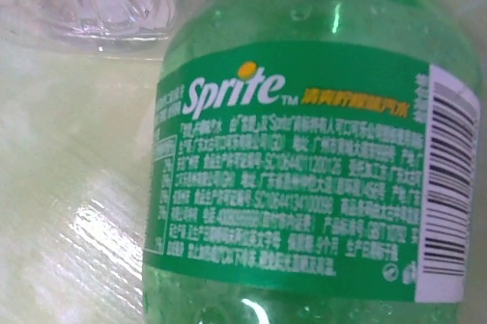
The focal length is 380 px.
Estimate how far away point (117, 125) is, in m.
0.109
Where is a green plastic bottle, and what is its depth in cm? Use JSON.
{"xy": [318, 106], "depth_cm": 5.9}
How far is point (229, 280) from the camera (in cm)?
6.0
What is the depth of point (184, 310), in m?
0.064
